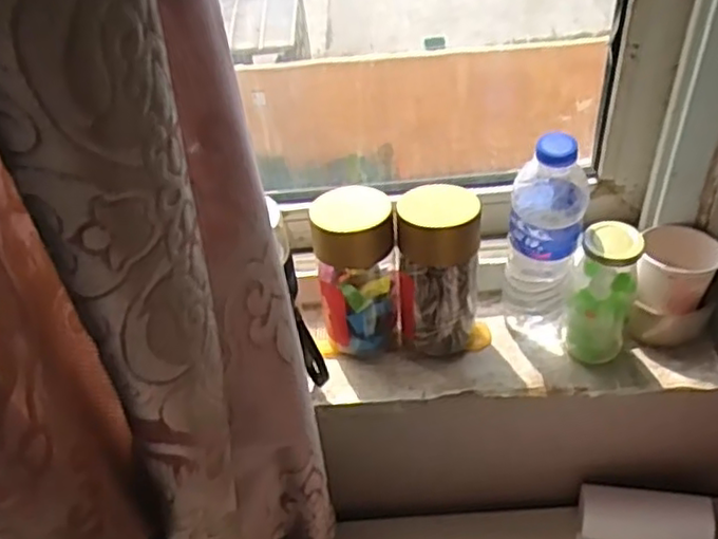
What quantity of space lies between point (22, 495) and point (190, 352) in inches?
7.70

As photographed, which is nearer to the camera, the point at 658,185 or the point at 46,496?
the point at 46,496

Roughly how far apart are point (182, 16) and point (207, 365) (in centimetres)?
18.5

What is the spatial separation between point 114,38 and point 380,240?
1.272 ft

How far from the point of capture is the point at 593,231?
594 mm

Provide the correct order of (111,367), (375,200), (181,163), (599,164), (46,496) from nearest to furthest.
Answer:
(181,163)
(111,367)
(46,496)
(375,200)
(599,164)

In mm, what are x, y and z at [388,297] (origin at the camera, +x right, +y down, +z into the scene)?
(27, 26, 664)

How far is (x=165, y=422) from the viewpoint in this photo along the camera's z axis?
0.397m

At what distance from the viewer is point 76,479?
52.8 cm

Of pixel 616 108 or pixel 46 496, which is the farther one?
pixel 616 108

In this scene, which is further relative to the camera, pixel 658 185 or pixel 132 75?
pixel 658 185

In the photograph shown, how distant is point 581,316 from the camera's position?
636 mm

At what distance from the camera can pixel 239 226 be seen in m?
0.387

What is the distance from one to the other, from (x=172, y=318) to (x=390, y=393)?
1.104 feet

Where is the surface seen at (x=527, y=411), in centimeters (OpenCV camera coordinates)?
(15.6, 13.1, 65.5)

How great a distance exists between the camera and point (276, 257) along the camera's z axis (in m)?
0.427

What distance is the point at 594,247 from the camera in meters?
0.587

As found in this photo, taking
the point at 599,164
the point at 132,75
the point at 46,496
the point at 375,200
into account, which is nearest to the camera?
the point at 132,75

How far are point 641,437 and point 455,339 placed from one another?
8.28 inches

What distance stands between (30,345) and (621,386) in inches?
19.17

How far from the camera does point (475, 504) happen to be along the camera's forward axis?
74.6cm

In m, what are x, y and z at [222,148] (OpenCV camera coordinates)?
(-0.070, -0.062, 0.361)

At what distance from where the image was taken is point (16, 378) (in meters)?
0.442
